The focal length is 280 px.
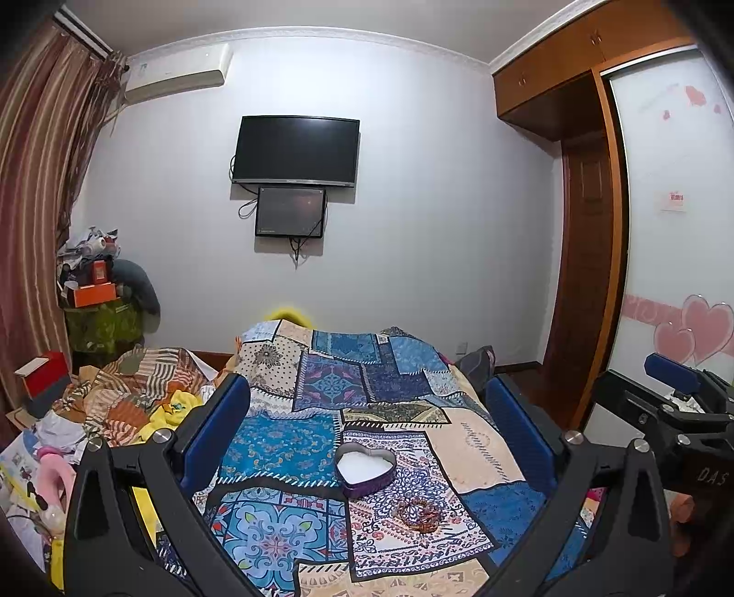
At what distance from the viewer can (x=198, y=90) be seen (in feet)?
4.149

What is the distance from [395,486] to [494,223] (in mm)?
1872

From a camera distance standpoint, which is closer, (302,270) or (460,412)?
(460,412)

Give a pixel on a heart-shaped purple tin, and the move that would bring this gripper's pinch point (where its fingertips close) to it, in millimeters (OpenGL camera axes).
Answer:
(366, 469), offset (-2, -236, -251)

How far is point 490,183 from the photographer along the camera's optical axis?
1758 millimetres

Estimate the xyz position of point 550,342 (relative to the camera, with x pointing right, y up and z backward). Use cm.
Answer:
(151.4, -39.0, -196.9)

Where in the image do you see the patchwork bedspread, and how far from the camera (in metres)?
(294, 450), 0.430 metres

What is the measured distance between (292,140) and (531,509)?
1.792 m

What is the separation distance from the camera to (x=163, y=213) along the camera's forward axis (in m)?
1.393

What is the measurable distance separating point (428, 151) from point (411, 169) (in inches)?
7.20

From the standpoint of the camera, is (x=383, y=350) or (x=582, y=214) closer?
(x=383, y=350)

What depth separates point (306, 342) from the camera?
975mm

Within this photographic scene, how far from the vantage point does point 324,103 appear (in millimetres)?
1463

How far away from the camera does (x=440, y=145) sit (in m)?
1.646

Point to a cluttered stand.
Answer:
(99, 312)

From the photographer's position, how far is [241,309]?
1.606 metres

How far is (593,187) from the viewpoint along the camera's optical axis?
147.2cm

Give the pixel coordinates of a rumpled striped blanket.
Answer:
[133,391]

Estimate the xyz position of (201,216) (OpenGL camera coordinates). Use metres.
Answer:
(-1.014, 0.483, -1.457)

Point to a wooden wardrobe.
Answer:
(587,230)

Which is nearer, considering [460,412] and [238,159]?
[460,412]

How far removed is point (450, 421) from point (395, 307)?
1.238m
